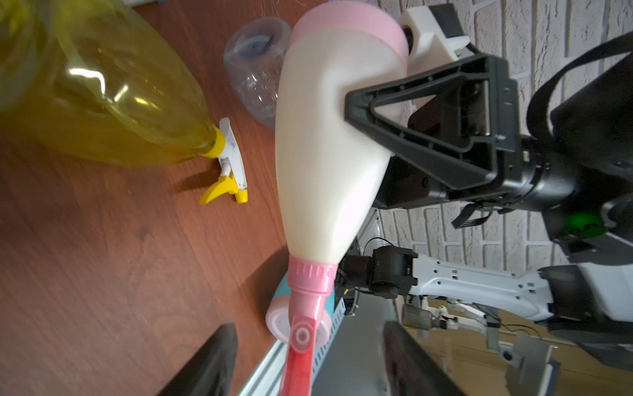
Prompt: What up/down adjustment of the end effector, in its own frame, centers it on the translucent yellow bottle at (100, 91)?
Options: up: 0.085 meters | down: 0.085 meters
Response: up: 0.085 meters

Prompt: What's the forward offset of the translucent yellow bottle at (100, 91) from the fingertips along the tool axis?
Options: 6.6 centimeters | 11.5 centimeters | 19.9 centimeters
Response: 6.6 centimeters

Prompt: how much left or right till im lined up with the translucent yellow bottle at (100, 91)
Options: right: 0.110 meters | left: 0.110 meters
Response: left: 0.110 meters

